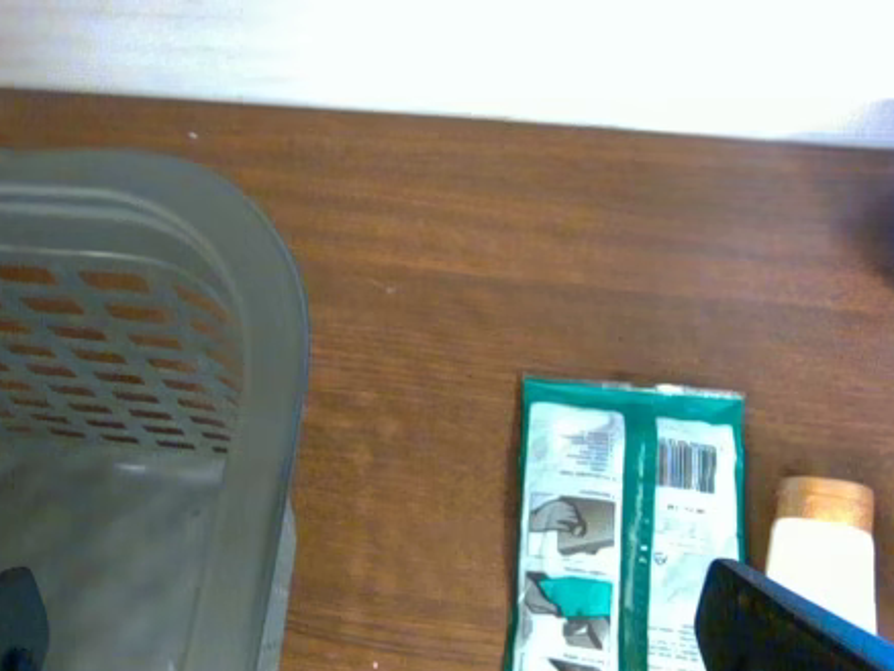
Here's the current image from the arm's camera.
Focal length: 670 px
> gripper to the grey basket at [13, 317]: go left or go right? Answer in JSON.
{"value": "left"}
> How far does the TCP still need to travel forward to reach the level of the barcode at [688, 459]? (in millimetres) Answer in JSON.
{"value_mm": 280}
> How far to go forward till I'm level with the grey basket? (in millimetres) Answer in JSON.
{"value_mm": 183}
> fingers to the packet how far
(in millimetres) Answer in JSON.
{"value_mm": 367}
